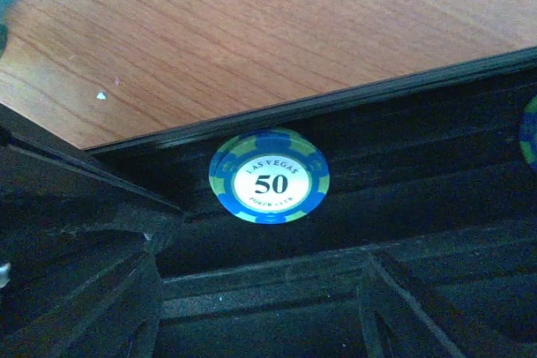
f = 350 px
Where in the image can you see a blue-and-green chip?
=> (270, 177)
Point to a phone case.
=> Not found
